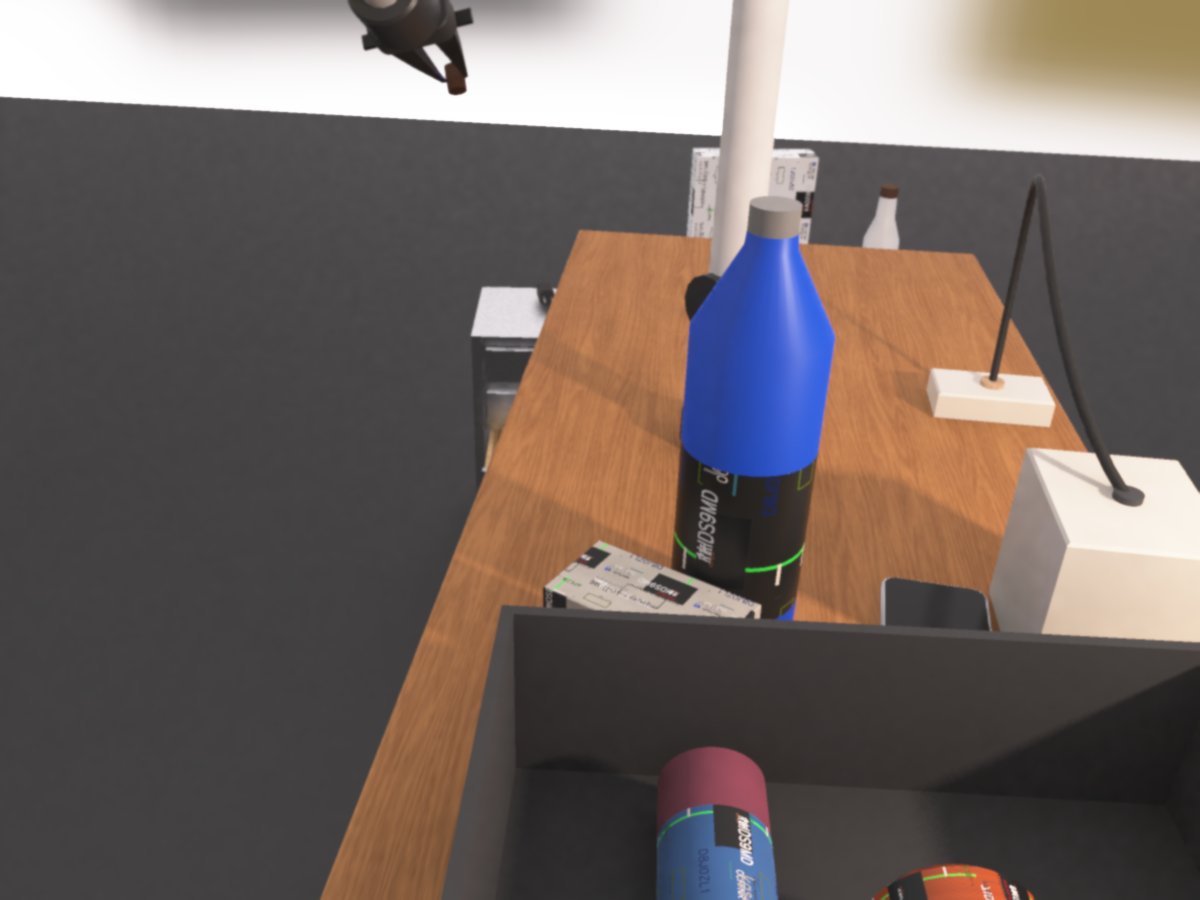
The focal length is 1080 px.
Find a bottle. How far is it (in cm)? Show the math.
Location: (753, 417)
Edges: (724, 590), (782, 197)
Apparent size = sqrt((782 - 724)^2 + (590 - 197)^2) = 397 px
Actual size: about 25.1 cm
Depth = focal length * actual size / apparent size = 1080 * 25.1 / 397 = 68.3 cm
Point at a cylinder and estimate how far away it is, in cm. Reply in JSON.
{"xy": [454, 80], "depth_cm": 117.6}
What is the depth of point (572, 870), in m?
0.585
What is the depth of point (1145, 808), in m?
0.635
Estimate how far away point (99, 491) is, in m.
2.121
